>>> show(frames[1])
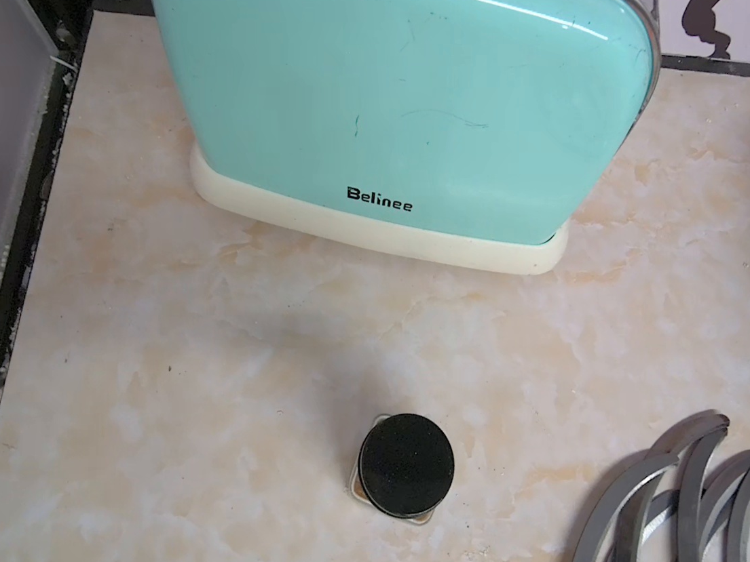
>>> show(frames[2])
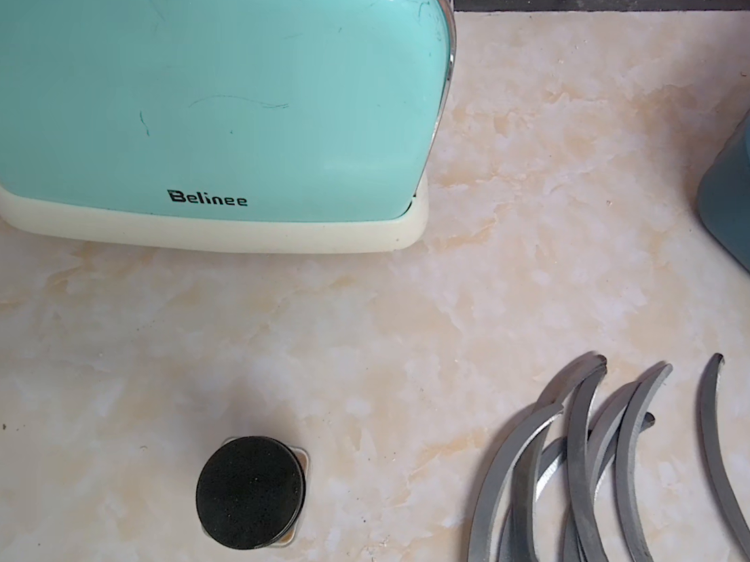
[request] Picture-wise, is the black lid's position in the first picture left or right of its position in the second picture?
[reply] right
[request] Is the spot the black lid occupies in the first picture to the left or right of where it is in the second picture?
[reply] right
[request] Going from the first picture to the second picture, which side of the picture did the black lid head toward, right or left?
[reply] left
